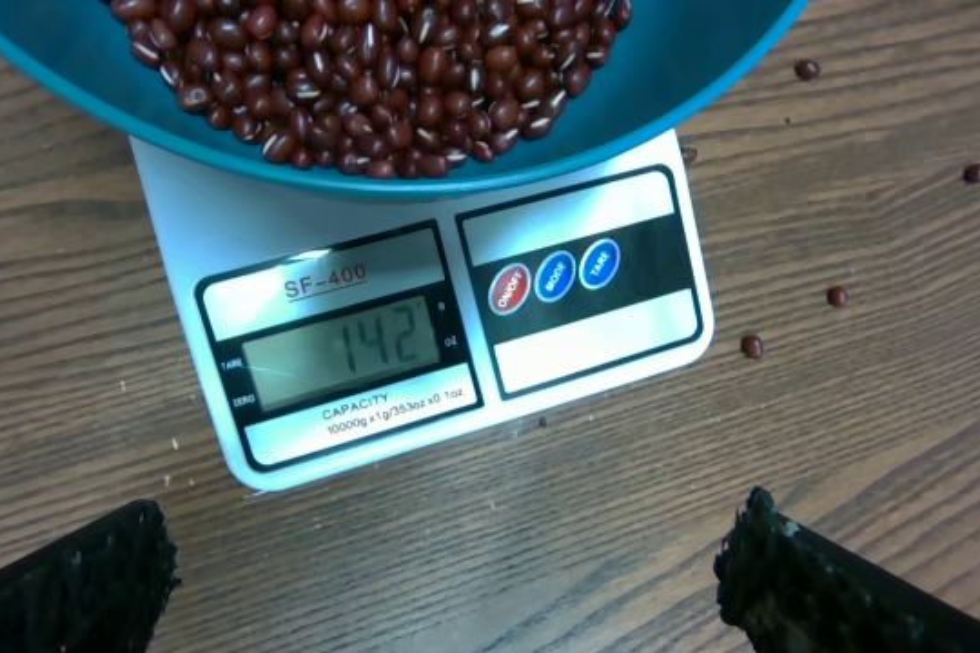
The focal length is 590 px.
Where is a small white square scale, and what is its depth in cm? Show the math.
Location: (396, 325)
Opposite edges: (182, 322), (686, 184)
Span in pixels = sqrt((686 - 182)^2 + (322 - 184)^2) = 523 px
Real span ≈ 15.1 cm
Depth = focal length * real span / span in pixels = 590 * 15.1 / 523 = 17.0 cm
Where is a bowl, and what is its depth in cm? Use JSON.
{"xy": [690, 44], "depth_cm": 12.1}
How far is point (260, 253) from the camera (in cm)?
15.9
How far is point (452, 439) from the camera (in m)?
0.186
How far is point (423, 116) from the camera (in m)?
0.134
